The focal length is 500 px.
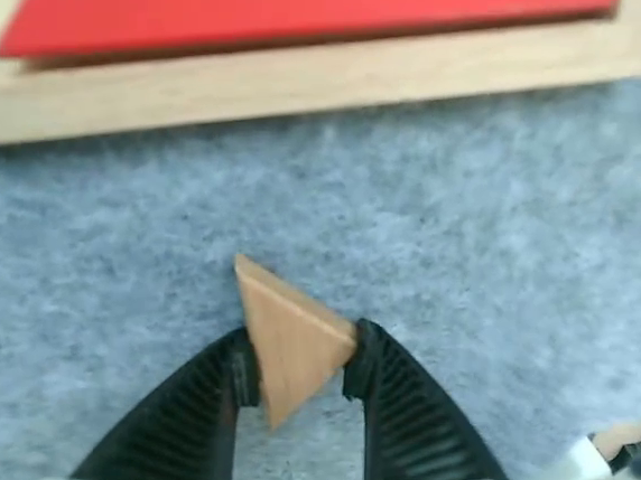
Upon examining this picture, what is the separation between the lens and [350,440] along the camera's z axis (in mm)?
139

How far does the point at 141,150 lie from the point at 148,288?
0.030m

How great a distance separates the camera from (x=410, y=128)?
3.80 inches

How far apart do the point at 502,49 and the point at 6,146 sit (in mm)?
85

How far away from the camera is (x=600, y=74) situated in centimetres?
9.0

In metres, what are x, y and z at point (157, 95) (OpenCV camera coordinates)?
(-0.026, -0.023, 0.081)

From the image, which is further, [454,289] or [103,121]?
[454,289]

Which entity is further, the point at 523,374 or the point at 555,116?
the point at 523,374

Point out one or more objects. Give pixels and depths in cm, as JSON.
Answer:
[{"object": "small pale wooden triangle", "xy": [289, 332], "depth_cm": 10.6}]

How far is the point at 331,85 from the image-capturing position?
0.274 ft

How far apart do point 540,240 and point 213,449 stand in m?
0.082

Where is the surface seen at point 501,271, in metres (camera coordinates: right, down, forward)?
(0.042, 0.007, 0.117)

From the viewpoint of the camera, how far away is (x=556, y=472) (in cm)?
15.0

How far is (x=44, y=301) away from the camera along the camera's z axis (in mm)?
102

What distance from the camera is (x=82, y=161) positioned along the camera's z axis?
0.294 feet

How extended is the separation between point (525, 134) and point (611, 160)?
0.85 inches

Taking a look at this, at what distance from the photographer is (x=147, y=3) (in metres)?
0.072
